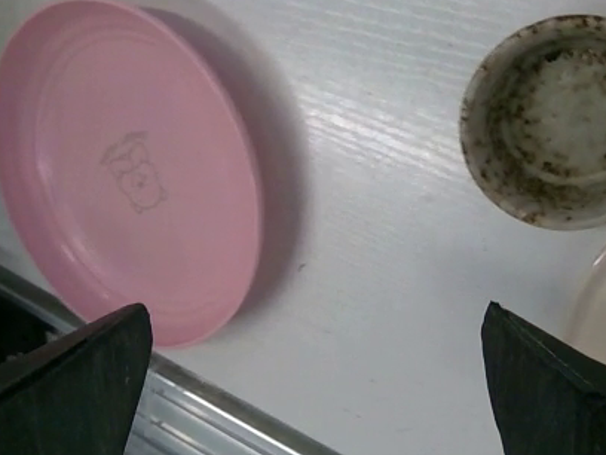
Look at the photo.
**Question:** Is 0.24 m of forward travel too little to carry the fingertips to the point where they line up with the pink plate at <125, 168>?
A) Yes
B) No
**Answer:** B)

**Question:** The pink plate at <125, 168> to the left of the fingertips?
A) Yes
B) No
**Answer:** A)

